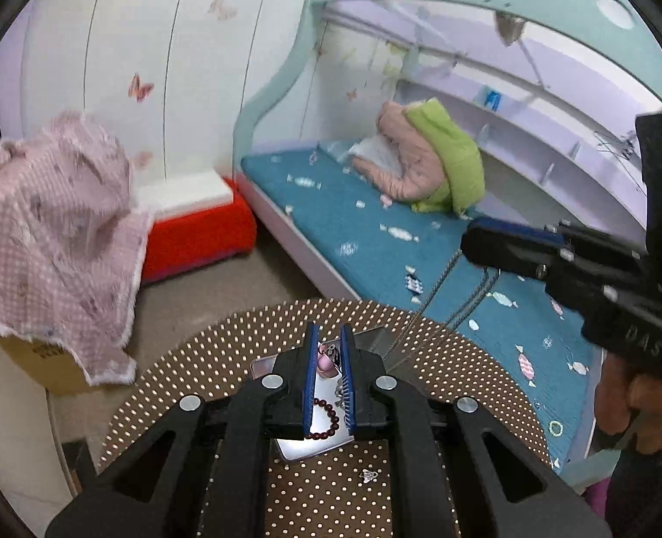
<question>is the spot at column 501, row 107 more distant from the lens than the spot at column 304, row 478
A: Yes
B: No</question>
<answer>A</answer>
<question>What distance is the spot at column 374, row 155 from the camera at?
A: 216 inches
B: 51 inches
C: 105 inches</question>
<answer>B</answer>
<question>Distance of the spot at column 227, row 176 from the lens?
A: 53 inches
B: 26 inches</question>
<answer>A</answer>
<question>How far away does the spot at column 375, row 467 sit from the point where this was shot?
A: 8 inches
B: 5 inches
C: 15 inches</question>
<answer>A</answer>
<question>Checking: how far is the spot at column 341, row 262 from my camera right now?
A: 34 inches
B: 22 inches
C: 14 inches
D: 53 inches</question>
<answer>A</answer>
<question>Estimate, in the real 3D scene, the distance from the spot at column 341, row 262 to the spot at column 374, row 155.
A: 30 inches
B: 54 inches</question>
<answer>A</answer>
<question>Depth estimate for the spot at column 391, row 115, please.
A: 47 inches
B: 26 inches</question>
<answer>A</answer>
